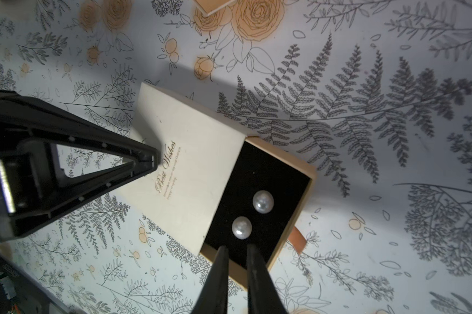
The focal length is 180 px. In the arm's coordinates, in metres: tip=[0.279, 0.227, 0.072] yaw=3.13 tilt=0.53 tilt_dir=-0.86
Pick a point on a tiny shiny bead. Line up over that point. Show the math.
Tiny shiny bead: pixel (241, 227)
Going straight down, the gripper lands at: (252, 230)
Offset right in the picture ≈ -0.006 m
Offset up in the picture ≈ 0.002 m
Picture right, in the arm's axes = (cos(yaw), sin(yaw)) = (cos(3.13), sin(3.13)) = (-1.000, 0.012)
Picture up, in the arm's axes = (-sin(yaw), cos(yaw)) = (-0.012, -1.000)
Move = offset right * picture right + offset up * picture up = -0.006 * (-1.000, 0.012) + 0.002 * (-0.012, -1.000) = (0.006, -0.002) m
Goal = tip + move = (0.279, 0.227) + (0.006, -0.002) = (0.285, 0.225) m
Distance to move = sqrt(0.006^2 + (-0.002)^2) = 0.006 m
Lined up already (within 0.02 m)? 0.006 < 0.02, so yes
